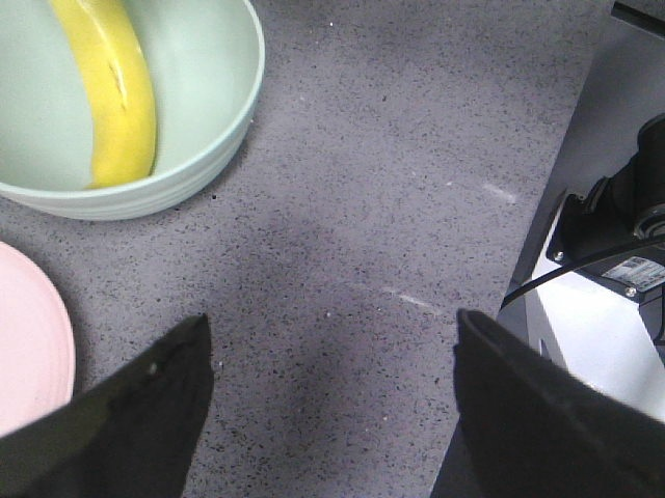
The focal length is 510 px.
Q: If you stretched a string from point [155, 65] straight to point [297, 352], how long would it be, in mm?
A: 240 mm
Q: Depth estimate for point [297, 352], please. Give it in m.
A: 0.327 m
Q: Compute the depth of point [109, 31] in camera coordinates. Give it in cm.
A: 32.8 cm
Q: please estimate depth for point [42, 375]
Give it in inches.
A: 11.8 in
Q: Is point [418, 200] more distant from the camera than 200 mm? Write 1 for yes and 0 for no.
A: 1
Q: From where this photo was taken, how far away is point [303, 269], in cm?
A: 35.2 cm
